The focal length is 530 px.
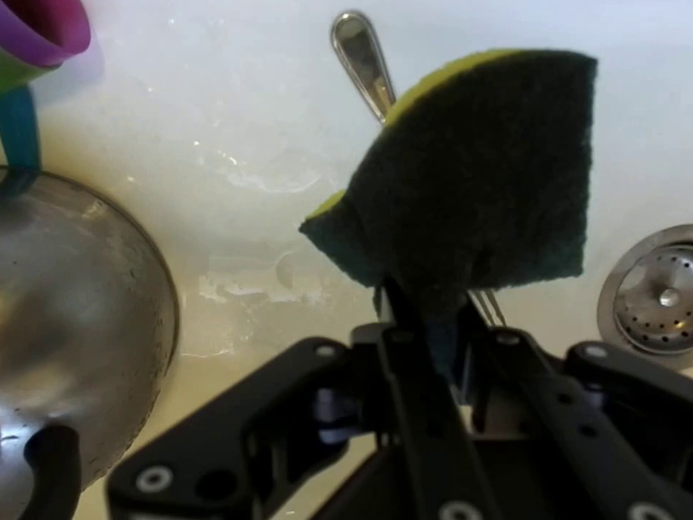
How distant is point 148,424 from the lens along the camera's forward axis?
1.262 feet

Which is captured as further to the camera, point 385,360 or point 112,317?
point 112,317

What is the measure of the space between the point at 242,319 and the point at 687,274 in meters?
0.31

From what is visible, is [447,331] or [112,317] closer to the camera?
[447,331]

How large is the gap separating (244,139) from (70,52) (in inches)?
3.99

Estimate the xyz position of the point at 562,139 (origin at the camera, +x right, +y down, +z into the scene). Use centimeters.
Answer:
(4.9, -2.7, 12.3)

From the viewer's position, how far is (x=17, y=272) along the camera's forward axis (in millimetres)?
241

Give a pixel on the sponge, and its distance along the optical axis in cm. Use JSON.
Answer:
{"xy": [487, 165], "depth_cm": 12.6}

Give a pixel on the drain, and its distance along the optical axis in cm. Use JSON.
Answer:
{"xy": [676, 296], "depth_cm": 38.9}

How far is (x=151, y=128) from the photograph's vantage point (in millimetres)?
315

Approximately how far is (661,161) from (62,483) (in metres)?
0.38

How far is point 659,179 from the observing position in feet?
1.15

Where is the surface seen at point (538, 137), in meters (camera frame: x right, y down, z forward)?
(0.043, -0.028, 0.123)

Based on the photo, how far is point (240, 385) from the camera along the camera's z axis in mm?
107

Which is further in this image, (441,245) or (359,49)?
(359,49)

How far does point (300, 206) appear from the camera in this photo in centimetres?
33.7

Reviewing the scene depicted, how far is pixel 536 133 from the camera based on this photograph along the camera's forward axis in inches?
4.81

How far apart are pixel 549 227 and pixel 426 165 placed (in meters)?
0.04

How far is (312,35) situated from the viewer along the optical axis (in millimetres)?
304
